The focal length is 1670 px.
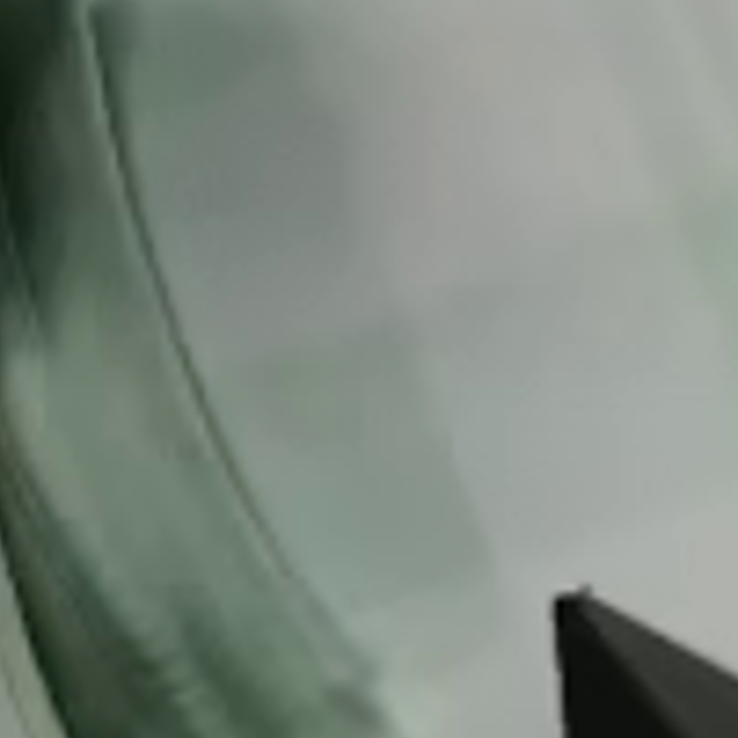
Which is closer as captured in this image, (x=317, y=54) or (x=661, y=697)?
(x=661, y=697)

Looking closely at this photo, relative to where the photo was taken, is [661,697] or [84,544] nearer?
[661,697]

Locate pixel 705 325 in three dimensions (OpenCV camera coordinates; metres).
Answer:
(0.046, -0.006, 0.236)

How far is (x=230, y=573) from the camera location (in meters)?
0.259

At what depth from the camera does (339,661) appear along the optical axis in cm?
25.7

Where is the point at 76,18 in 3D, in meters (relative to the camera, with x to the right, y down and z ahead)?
(-0.046, -0.056, 0.262)

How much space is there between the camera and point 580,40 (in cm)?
24.1

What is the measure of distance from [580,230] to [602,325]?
0.014m

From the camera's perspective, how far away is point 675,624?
0.785 ft

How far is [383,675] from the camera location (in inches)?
10.01

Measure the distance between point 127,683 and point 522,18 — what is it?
0.119 m

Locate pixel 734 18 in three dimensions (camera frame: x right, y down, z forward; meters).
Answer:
(0.051, -0.049, 0.237)

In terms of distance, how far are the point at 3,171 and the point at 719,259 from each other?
0.374 ft

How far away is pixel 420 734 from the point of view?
25.3 cm

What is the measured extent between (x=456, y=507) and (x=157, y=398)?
0.051 m

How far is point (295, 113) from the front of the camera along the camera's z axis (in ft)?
0.834

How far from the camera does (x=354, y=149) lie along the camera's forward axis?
25.0 cm

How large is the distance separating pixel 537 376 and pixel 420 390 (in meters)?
0.017

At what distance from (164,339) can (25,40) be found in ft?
0.177

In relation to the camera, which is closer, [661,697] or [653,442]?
[661,697]

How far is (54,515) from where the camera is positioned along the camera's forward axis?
0.265m
